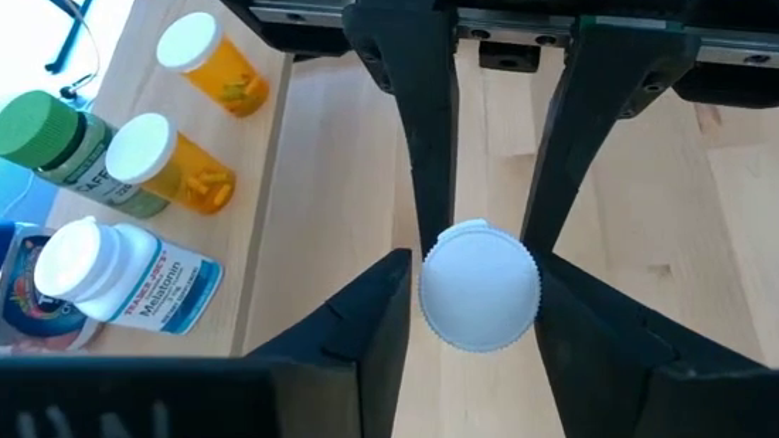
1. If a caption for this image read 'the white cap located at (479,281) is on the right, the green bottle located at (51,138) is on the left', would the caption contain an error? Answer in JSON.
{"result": "no"}
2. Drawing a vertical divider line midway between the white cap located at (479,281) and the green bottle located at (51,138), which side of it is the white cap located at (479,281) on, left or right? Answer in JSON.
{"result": "right"}
